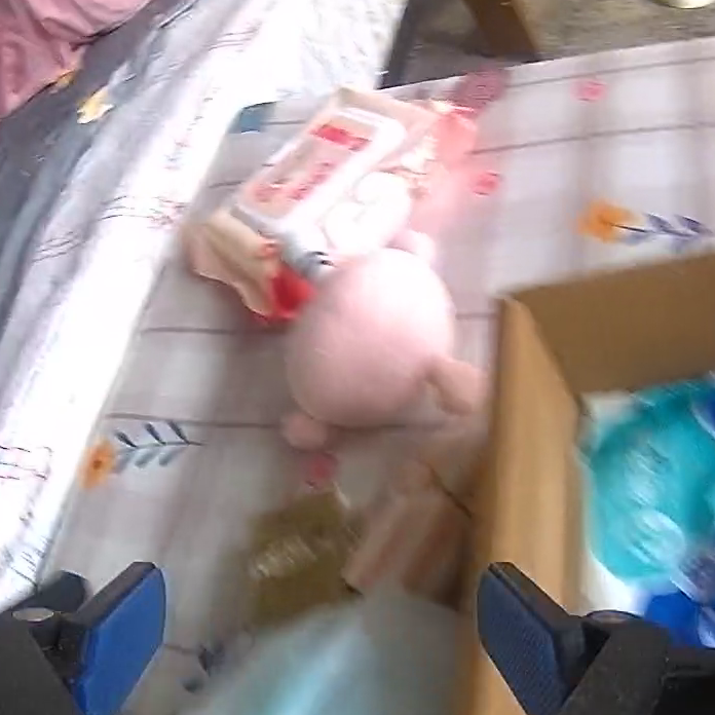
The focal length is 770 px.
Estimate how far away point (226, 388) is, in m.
0.49
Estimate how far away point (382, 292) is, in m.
0.37
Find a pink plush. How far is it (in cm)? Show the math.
Location: (372, 340)
Opposite edges: (289, 382), (454, 317)
Size in the image = √((454 − 289)² + (382 − 317)²) = 177 px
True size ≈ 8.9 cm
Distance from the camera = focal length × true size ÷ size in the image = 770 × 8.9 ÷ 177 = 38.7 cm
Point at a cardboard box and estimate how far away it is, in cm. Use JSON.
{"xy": [635, 345], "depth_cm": 28.2}
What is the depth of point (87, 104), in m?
0.76
